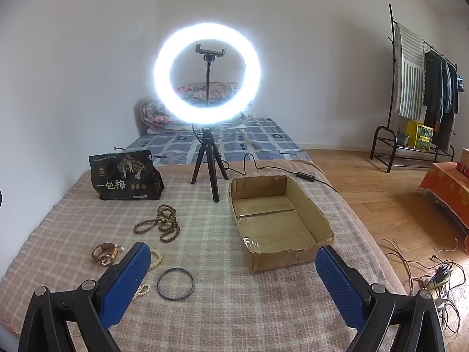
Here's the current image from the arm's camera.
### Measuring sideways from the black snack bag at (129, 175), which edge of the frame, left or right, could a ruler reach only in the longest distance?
right

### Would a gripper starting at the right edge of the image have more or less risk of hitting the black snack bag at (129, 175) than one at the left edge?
less

